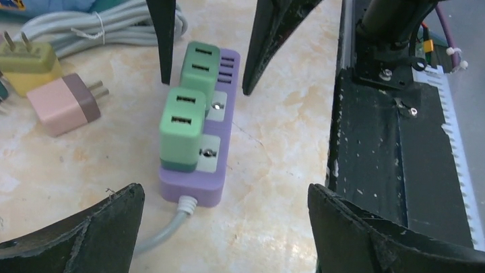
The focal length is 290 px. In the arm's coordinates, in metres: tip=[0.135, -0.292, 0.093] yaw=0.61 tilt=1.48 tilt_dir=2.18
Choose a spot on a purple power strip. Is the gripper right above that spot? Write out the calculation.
Purple power strip: at (199, 184)
Spot straight below the gripper: (217, 243)
Offset right in the image ≈ -0.016 m
Offset up in the image ≈ 0.032 m
Image right, in the arm's axes = (cos(yaw), sin(yaw)) = (cos(0.61), sin(0.61)) = (0.820, 0.573)
Image up, in the arm's axes = (-sin(yaw), cos(yaw)) = (-0.573, 0.820)
Move = offset right · image right + offset up · image up = -0.016 · (0.820, 0.573) + 0.032 · (-0.573, 0.820) = (-0.031, 0.017) m
New position = tip + move = (0.135, -0.292) + (-0.031, 0.017) = (0.104, -0.275) m
Length of the move = √((-0.031)² + 0.017²) = 0.035 m
Lined up (within 0.02 m)? 0.035 ≥ 0.02, so no
